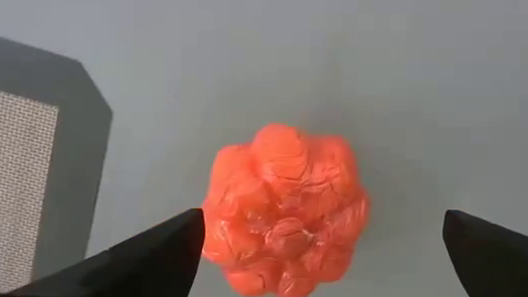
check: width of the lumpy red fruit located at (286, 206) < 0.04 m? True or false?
false
